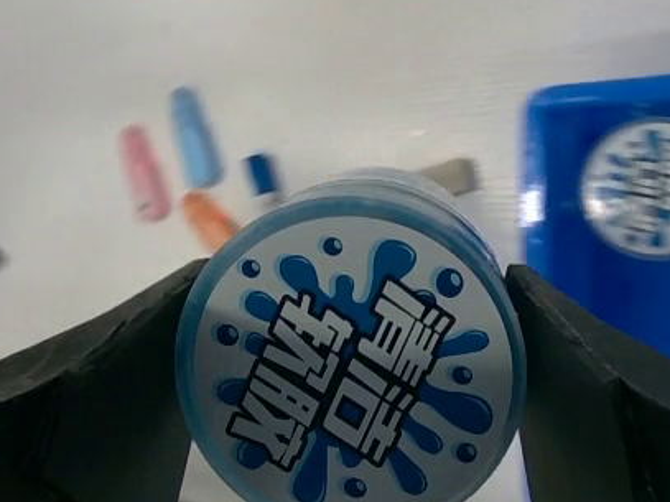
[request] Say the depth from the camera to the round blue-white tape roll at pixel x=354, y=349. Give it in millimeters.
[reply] approximately 114 millimeters
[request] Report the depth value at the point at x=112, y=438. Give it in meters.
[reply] approximately 0.097 meters
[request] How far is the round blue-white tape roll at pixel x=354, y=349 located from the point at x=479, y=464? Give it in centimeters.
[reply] approximately 3.0 centimeters
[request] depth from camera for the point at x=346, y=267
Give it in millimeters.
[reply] approximately 113 millimeters
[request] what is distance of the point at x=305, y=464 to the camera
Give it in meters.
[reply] approximately 0.119 meters
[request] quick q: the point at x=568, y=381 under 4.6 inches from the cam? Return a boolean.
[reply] true
